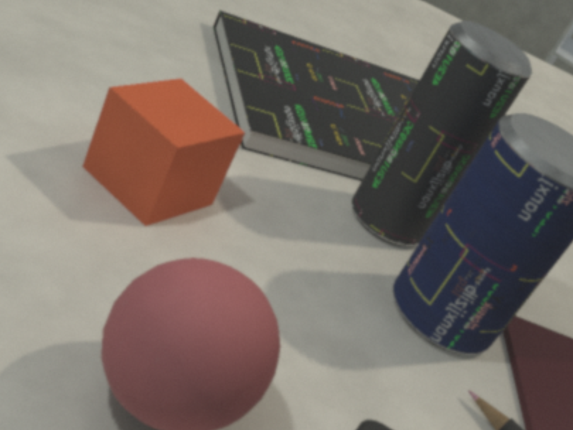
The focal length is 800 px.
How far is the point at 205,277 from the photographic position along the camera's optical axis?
29.1cm

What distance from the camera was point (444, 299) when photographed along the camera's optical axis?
0.41 m

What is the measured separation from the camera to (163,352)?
276 mm

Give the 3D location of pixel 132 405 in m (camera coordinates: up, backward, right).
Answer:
(-0.068, -0.288, -0.054)

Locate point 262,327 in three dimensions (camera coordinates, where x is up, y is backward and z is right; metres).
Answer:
(-0.041, -0.292, -0.009)

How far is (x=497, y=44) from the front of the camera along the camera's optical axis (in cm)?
44.1

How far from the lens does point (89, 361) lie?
32.8 cm

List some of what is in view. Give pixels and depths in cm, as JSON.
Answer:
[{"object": "block", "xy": [161, 149], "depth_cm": 38.9}, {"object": "ball", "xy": [190, 345], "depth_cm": 27.6}]

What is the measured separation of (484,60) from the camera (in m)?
0.42

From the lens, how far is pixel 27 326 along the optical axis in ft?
1.08

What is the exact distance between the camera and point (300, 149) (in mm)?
519
